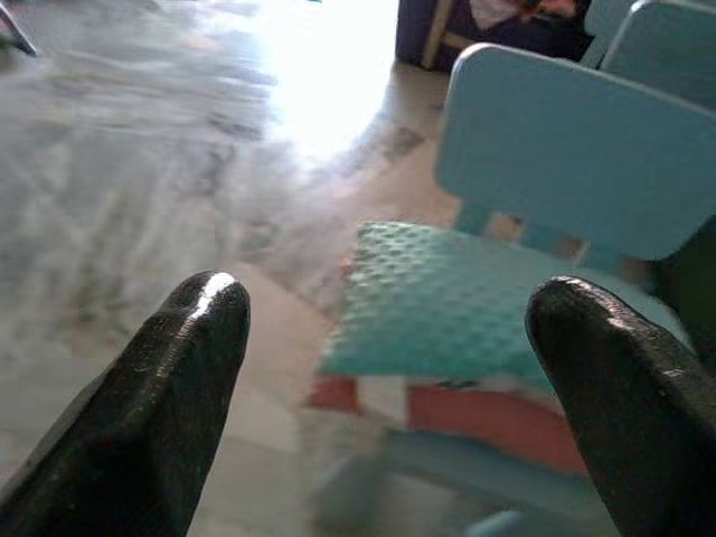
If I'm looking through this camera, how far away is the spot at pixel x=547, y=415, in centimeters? That's 50.3 centimeters.
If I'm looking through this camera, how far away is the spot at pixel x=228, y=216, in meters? Somewhere near 1.165 meters.
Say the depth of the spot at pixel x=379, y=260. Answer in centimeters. Roughly 53.1 centimeters.
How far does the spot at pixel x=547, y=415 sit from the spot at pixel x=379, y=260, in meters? 0.255 meters or so.
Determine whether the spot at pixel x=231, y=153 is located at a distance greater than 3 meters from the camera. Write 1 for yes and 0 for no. 0
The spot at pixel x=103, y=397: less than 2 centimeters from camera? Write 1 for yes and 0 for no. 0
